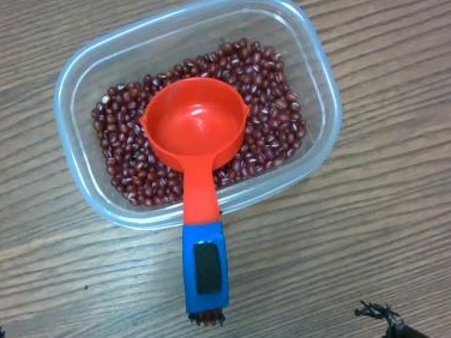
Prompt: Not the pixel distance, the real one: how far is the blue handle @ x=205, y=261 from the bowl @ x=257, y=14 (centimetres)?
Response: 15.1 cm

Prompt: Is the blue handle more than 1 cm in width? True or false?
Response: True

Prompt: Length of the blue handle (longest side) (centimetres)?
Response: 4.3 cm

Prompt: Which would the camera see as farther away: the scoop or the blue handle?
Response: The scoop

